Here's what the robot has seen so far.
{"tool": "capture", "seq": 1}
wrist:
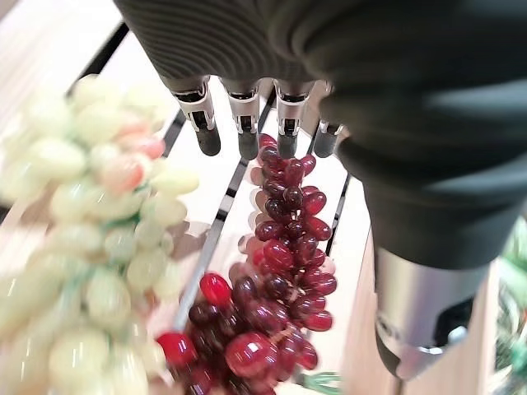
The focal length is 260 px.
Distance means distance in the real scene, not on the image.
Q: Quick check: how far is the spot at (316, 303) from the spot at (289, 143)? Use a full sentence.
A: A straight line from the spot at (316, 303) to the spot at (289, 143) would be 0.134 meters long.
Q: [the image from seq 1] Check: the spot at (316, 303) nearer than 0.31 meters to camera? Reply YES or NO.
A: YES.
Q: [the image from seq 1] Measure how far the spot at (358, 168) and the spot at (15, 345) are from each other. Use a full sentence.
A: The 3D distance between the spot at (358, 168) and the spot at (15, 345) comes to 0.186 meters.
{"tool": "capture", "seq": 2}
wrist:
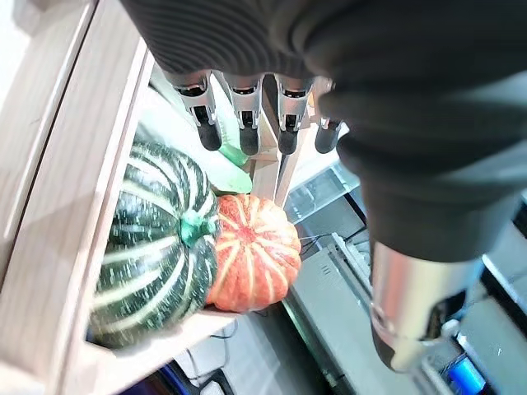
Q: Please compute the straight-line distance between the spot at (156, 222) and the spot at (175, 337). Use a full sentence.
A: The actual distance between the spot at (156, 222) and the spot at (175, 337) is close to 0.138 meters.
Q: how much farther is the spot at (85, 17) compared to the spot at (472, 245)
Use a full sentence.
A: The additional distance from the camera to the spot at (85, 17), beyond the spot at (472, 245), is 0.175 meters.
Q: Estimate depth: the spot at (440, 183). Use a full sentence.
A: The distance between the lens and the spot at (440, 183) is 0.047 meters.
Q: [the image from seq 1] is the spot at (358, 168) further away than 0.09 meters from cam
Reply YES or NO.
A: NO.
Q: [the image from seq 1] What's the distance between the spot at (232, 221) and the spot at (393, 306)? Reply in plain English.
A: Straight-line distance, the spot at (232, 221) to the spot at (393, 306): 0.180 meters.
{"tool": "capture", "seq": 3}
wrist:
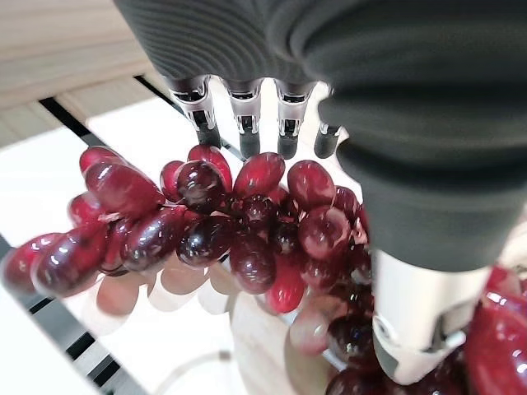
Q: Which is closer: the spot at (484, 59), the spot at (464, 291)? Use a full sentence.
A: From the camera's viewpoint, the closer of the spot at (484, 59) and the spot at (464, 291) is the spot at (484, 59).
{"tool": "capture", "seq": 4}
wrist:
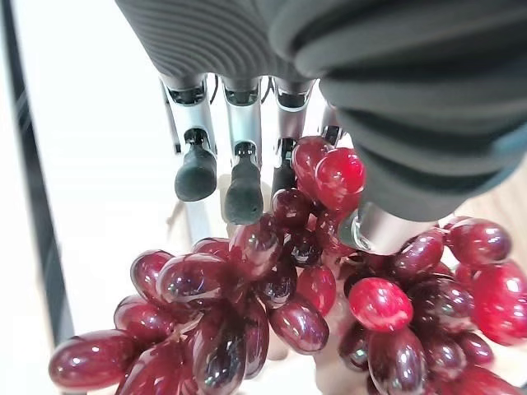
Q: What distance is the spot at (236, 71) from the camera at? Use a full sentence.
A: The distance between the lens and the spot at (236, 71) is 0.077 meters.
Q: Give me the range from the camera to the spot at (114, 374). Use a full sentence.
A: Measured from the camera, the spot at (114, 374) is 0.092 meters away.
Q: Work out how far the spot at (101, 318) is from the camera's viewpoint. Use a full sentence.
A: In camera coordinates, the spot at (101, 318) has a depth of 0.119 meters.
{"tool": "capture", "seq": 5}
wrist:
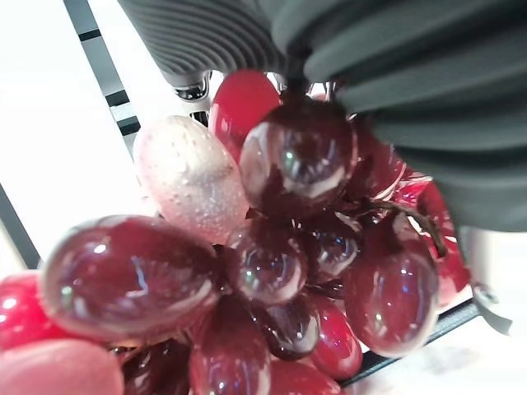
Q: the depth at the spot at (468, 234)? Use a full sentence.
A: The spot at (468, 234) appears at a camera distance of 0.064 meters.
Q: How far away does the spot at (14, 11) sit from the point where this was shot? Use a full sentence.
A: The spot at (14, 11) appears at a camera distance of 0.115 meters.
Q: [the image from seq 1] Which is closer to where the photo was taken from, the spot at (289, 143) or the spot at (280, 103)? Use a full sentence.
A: Between the spot at (289, 143) and the spot at (280, 103), the one more in the foreground is the spot at (280, 103).
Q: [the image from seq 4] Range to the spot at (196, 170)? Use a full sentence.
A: The distance from the camera to the spot at (196, 170) is 0.101 meters.
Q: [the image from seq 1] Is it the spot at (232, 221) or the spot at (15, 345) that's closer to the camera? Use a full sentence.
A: Out of the spot at (232, 221) and the spot at (15, 345), closest to the camera is the spot at (15, 345).
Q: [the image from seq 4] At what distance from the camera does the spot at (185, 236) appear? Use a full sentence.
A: Along the camera's viewing axis, the spot at (185, 236) is 0.135 meters out.
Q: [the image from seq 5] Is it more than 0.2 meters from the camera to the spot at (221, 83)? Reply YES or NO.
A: NO.
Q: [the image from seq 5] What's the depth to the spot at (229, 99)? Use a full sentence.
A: In camera coordinates, the spot at (229, 99) has a depth of 0.091 meters.
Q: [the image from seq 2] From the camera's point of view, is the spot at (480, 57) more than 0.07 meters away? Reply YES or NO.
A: NO.
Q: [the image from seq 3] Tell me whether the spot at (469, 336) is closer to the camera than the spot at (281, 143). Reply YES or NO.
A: YES.
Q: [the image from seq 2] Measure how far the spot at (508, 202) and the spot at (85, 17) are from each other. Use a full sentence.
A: A string stretched from the spot at (508, 202) to the spot at (85, 17) would measure 0.326 meters.
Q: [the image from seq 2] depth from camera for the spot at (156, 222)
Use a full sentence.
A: In camera coordinates, the spot at (156, 222) has a depth of 0.237 meters.
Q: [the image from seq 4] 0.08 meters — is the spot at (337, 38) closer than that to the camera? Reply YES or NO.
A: YES.
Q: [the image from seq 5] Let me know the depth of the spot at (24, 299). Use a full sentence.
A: The image puts the spot at (24, 299) at a depth of 0.065 meters.
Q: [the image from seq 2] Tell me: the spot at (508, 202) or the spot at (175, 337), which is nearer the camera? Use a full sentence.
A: Looking at the spot at (508, 202) and the spot at (175, 337), what sits nearer the lens is the spot at (508, 202).
